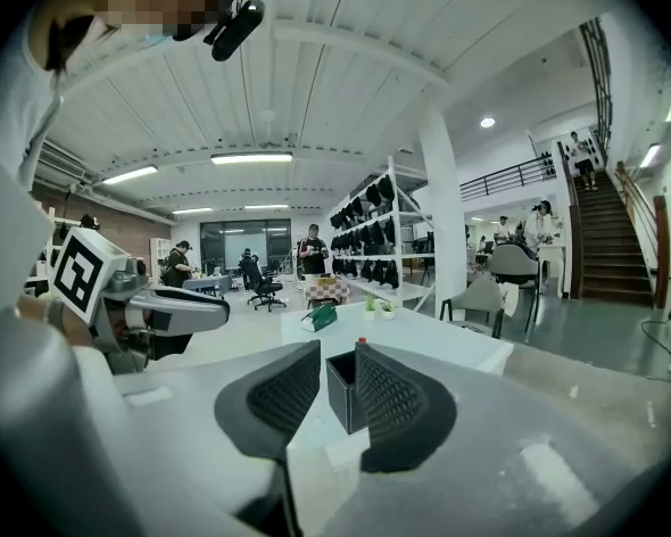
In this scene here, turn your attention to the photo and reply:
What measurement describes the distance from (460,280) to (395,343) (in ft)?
4.43

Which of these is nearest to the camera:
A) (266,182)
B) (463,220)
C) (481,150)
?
(463,220)

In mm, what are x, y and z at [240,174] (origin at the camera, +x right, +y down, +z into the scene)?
(-1972, -1918, 2999)

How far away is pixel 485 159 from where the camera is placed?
4110mm

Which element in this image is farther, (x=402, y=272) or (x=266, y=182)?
(x=266, y=182)

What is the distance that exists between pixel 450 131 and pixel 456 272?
18.339 feet

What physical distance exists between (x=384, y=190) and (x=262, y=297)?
140.56 inches

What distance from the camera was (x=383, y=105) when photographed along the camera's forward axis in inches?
59.70

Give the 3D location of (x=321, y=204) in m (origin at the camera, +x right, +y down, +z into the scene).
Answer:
(-0.395, -1.771, 4.533)

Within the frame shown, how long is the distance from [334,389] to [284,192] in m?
4.62

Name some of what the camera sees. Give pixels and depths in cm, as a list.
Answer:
- pen holder (345,393): 23.1 cm
- table (428,329): 60.7 cm

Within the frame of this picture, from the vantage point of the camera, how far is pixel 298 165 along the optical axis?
2.94m

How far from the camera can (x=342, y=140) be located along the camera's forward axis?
2.25 metres

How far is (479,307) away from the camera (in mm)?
1166

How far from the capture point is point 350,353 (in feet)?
1.05

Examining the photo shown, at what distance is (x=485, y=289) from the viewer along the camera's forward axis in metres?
1.17

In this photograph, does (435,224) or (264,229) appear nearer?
(435,224)

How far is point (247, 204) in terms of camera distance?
13.465ft
